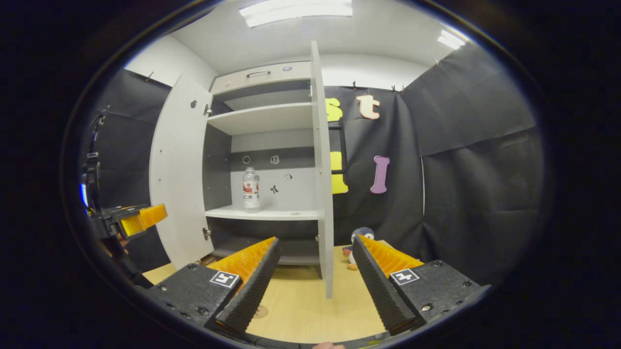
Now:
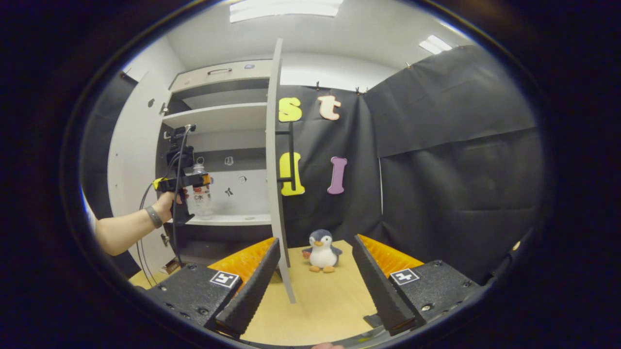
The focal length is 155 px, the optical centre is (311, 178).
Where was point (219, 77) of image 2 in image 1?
[259, 79]
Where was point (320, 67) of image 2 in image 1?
[354, 66]
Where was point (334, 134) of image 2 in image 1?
[375, 133]
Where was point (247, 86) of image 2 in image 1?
[287, 87]
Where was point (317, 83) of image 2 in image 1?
[353, 83]
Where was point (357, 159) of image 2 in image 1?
[399, 158]
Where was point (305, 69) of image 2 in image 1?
[340, 69]
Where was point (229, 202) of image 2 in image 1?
[275, 199]
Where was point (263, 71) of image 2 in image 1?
[302, 72]
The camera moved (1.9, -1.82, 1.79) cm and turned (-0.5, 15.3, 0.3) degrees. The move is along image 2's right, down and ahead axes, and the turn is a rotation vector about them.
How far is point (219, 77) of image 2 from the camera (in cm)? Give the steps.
Match in image 1: (259, 79)
Lens distortion: too large to triangulate
Depth ~ 42.6 cm
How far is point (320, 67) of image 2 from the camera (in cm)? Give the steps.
Match in image 1: (354, 66)
Lens distortion: too large to triangulate
Depth ~ 118.1 cm
